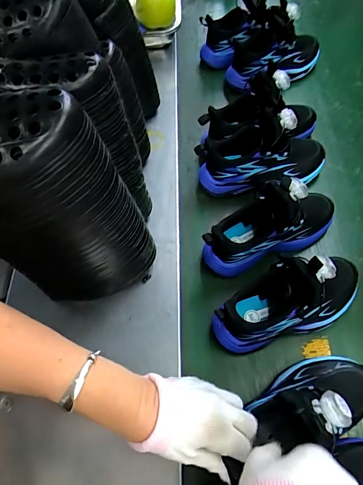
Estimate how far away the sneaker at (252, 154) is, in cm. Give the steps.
Edges: (198, 171), (325, 152)
Real size parallel to the image plane: about 19.9 cm
Size in the image = sqrt((325 - 198)^2 + (171 - 152)^2) = 128 px
Focal length: about 350 px
Distance from the camera = focal length * real size / size in the image = 350 * 19.9 / 128 = 54.4 cm
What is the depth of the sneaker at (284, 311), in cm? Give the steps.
Edges: (211, 324), (358, 277)
Real size parallel to the image plane: about 18.7 cm
Size in the image = sqrt((358 - 211)^2 + (324 - 277)^2) = 154 px
Distance from the camera = focal length * real size / size in the image = 350 * 18.7 / 154 = 42.5 cm
